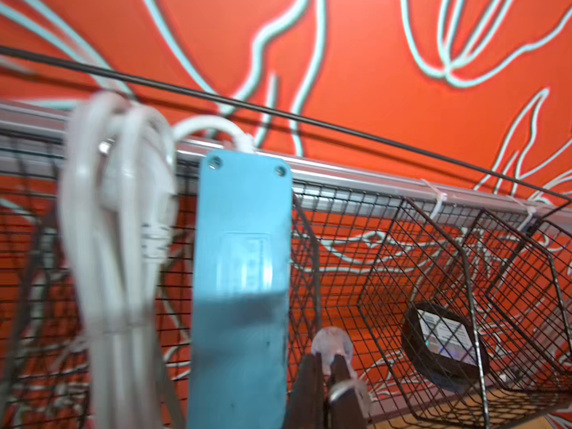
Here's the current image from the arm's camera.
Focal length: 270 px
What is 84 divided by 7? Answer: 84 divided by 7 is 12.
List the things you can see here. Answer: A power strip, a bundled cord, black wire baskets, a round black object with a label, a metal rail and a patterned wall.
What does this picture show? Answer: A light blue power strip with a bundled white cord is held up in front of black wire baskets and a red wall with pale line patterns.
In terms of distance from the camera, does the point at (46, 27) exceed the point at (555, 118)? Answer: no
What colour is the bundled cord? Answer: White.
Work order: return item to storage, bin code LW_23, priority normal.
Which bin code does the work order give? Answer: LW_23
